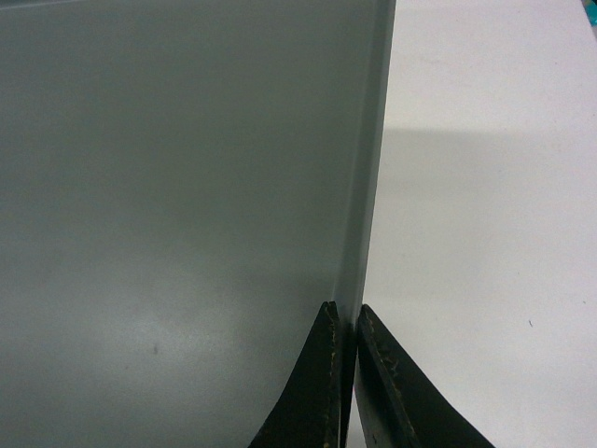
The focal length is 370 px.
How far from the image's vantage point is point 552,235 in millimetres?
240

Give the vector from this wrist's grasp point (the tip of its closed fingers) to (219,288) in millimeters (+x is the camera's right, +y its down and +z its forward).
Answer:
(-36, -5, 17)

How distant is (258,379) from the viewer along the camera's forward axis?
0.356 feet

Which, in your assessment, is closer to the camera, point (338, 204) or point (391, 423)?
point (391, 423)

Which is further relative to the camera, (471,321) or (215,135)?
(471,321)

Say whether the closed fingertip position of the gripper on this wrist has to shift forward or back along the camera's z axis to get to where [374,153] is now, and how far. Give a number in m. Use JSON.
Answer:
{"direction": "forward", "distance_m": 0.028}

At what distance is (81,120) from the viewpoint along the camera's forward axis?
0.160 metres

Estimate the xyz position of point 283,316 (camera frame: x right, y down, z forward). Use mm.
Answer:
(-7, 25, 110)

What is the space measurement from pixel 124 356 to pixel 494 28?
1.299 feet

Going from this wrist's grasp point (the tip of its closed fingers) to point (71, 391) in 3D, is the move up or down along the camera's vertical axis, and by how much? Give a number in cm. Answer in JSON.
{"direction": "down", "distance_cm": 2.8}

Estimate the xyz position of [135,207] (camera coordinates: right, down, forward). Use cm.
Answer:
(-6.2, -0.9, 13.6)

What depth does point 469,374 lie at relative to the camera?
208mm

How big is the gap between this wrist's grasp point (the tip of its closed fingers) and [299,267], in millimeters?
22

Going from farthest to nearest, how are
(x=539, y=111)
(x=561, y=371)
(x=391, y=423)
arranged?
(x=539, y=111) > (x=561, y=371) > (x=391, y=423)

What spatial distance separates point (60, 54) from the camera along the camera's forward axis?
190 millimetres

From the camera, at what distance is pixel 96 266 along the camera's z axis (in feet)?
0.426

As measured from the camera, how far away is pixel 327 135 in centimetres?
13.6

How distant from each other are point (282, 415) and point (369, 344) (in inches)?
1.03

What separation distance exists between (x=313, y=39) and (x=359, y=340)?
123mm

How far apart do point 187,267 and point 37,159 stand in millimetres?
96

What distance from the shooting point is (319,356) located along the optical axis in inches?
3.03

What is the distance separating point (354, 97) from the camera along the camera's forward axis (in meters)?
0.142

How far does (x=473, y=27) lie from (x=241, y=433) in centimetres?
39.0

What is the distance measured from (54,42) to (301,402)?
226mm

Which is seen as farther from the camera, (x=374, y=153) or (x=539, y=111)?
(x=539, y=111)

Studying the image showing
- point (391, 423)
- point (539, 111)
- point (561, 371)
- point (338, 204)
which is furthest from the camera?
point (539, 111)

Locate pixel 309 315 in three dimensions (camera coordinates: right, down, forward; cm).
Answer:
(0.1, 2.4, 11.0)
